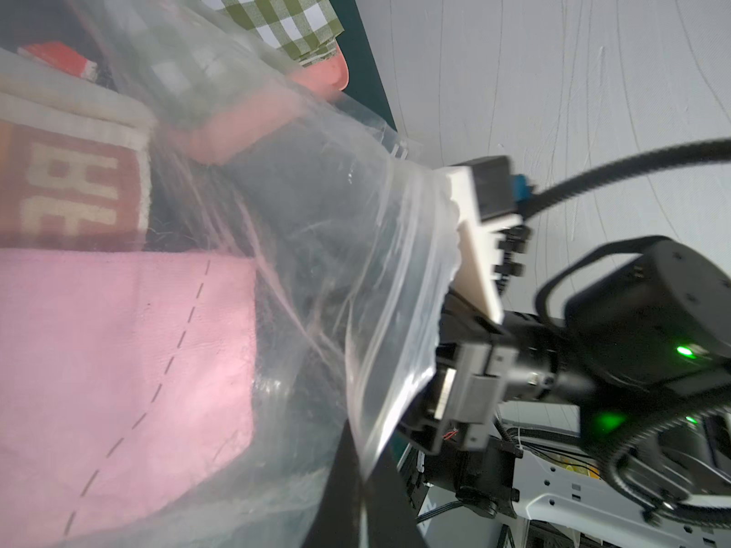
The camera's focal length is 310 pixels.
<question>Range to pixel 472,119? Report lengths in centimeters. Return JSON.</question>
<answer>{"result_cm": 54.6}</answer>
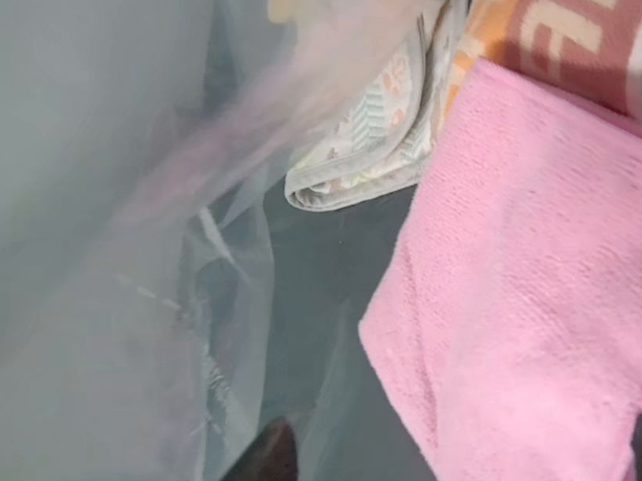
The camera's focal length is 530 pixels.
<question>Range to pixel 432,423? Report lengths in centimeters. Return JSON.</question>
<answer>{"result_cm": 23.6}</answer>
